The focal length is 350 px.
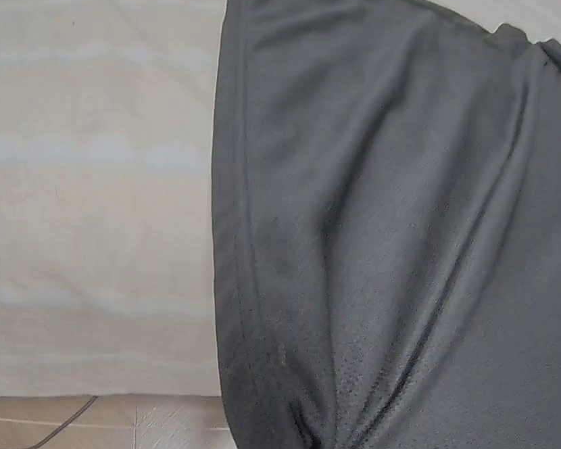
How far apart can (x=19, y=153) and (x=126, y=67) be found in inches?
2.96

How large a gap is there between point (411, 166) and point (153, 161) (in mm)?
125

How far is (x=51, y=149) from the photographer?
0.501 feet

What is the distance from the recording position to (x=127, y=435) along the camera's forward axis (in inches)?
16.99

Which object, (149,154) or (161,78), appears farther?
(161,78)

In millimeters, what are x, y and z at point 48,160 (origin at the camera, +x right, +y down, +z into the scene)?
(-106, -34, 150)

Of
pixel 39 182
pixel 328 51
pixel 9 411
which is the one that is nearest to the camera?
pixel 39 182

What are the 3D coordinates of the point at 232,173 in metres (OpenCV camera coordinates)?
(-0.020, -0.022, 0.151)

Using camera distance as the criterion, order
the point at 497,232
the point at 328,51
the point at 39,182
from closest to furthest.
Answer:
the point at 39,182 → the point at 497,232 → the point at 328,51

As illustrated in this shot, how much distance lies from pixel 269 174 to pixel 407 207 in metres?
0.07

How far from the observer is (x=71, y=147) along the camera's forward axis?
0.508 feet

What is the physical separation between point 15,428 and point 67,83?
521 millimetres

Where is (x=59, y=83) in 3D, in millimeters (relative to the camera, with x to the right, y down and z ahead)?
(-117, -82, 175)

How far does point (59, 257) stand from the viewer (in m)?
0.15

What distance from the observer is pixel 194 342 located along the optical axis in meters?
0.19

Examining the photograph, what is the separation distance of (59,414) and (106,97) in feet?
1.61

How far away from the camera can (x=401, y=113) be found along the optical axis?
0.20 meters

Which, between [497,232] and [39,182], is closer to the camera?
[39,182]

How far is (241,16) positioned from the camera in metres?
0.23

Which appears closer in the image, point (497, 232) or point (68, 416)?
point (497, 232)

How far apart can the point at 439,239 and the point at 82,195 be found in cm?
16.8

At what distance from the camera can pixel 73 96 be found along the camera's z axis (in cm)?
17.2

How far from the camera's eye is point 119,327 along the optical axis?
173mm
